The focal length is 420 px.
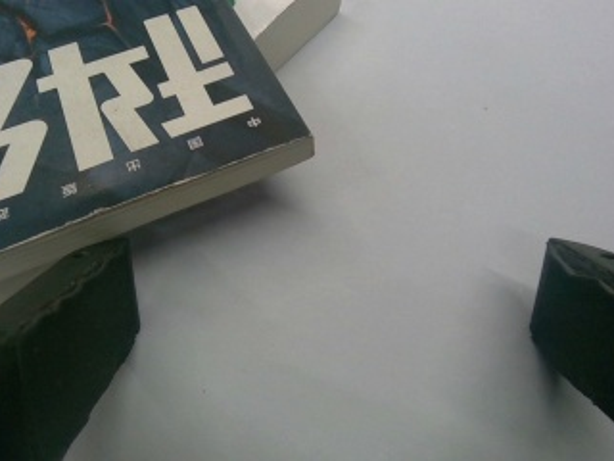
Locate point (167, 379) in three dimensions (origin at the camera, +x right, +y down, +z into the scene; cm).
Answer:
(-3.1, 3.3, 9.1)

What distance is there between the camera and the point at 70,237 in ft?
0.262

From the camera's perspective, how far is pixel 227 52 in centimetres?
9.9

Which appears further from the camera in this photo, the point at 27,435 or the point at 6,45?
the point at 6,45

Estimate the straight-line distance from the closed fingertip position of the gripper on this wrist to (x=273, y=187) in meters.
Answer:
0.024

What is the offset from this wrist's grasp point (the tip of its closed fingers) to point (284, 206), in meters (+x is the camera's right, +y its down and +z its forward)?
(-0.012, -0.013, -0.002)

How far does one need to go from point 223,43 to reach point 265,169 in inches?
1.44

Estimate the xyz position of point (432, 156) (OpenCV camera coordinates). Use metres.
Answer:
(0.036, -0.021, 0.119)

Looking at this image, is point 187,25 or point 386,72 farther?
point 386,72

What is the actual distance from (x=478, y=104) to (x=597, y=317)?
3.10 inches

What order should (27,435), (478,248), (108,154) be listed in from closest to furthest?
(27,435) → (108,154) → (478,248)

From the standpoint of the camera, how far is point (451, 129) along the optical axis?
123 mm

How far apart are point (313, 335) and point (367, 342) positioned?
0.48 inches

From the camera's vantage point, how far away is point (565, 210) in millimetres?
112

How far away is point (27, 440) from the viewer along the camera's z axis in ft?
0.178

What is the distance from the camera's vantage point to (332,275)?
0.102 m

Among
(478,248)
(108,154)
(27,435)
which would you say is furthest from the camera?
(478,248)

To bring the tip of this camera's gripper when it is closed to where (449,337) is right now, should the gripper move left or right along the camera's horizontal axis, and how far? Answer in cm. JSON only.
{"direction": "right", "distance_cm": 2.7}

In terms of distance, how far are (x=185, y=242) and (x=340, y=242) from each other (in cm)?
4.0

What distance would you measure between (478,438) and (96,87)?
0.372 feet

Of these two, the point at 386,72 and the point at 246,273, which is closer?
the point at 246,273

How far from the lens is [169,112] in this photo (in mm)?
91

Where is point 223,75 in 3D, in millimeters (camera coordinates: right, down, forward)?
(-19, -36, 96)

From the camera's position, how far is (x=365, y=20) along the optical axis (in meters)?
0.145

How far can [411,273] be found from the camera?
10.3cm

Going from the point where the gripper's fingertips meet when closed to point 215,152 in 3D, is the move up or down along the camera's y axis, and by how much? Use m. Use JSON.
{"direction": "up", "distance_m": 0.022}

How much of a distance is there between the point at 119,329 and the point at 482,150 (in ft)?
0.341
